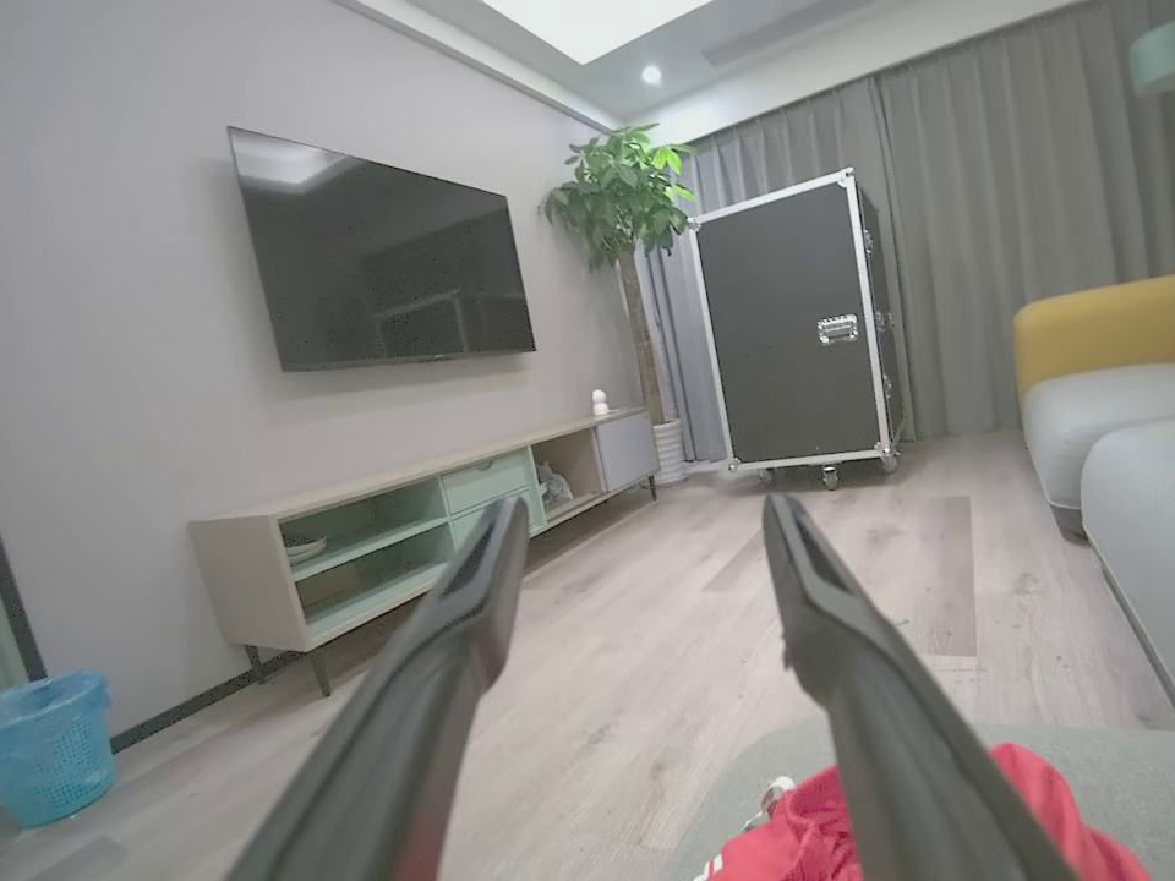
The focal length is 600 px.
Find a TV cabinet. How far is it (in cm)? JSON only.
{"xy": [406, 525], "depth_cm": 198.5}
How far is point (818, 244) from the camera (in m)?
2.502
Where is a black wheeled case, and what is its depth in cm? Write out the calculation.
Position in the image: (794, 324)
Edge pixels: (708, 353), (883, 320)
Size in the image = √((883 − 708)² + (353 − 320)²) = 178 px
Actual size ≈ 75.9 cm
Distance from the camera = focal length × actual size / size in the image = 600 × 75.9 / 178 = 255.8 cm
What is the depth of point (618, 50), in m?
3.129
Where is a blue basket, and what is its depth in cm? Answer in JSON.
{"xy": [42, 747], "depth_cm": 118.8}
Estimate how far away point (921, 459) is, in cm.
294.4
